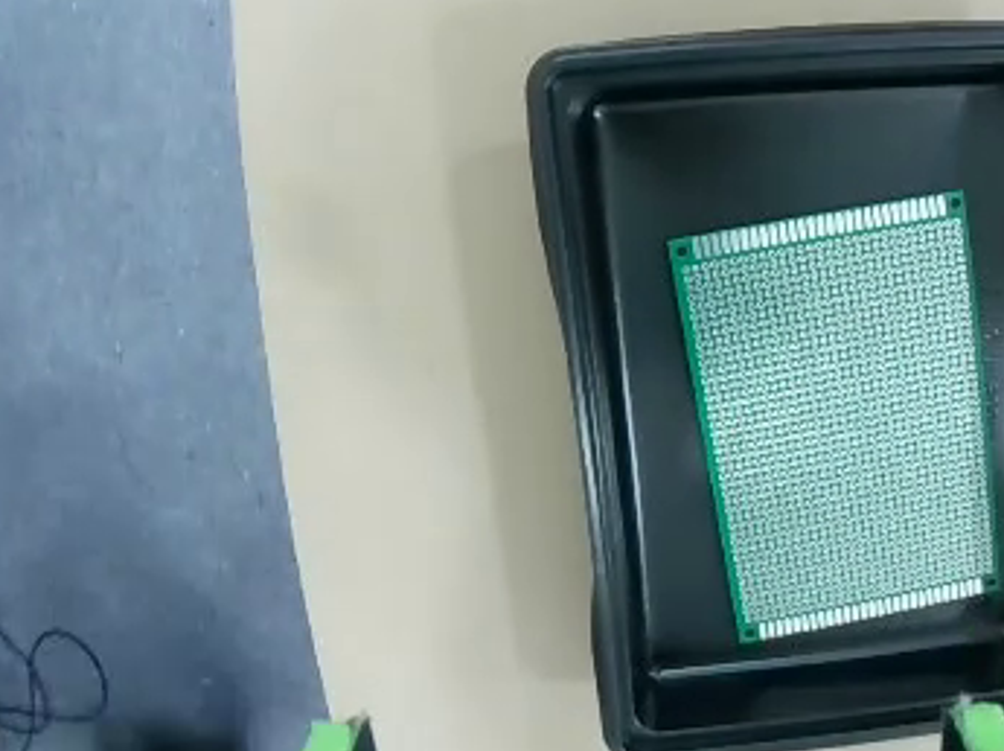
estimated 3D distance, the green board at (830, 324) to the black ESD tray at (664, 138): 66 millimetres
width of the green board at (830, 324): 80 millimetres
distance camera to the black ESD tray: 258 millimetres
